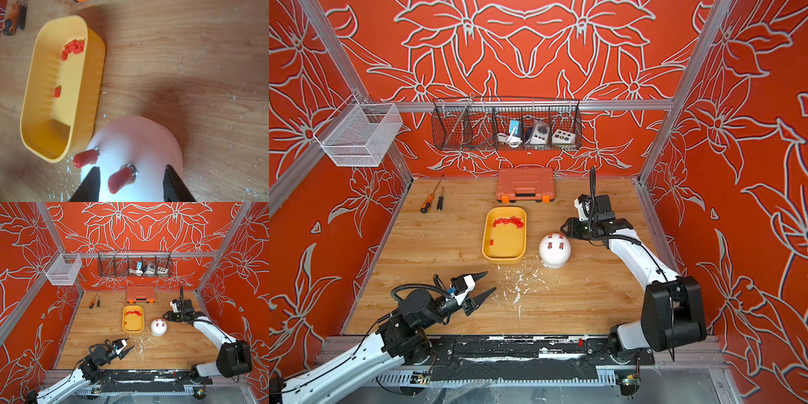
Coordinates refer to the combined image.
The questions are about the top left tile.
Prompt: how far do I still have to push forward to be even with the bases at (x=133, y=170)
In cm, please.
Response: 2.2 cm

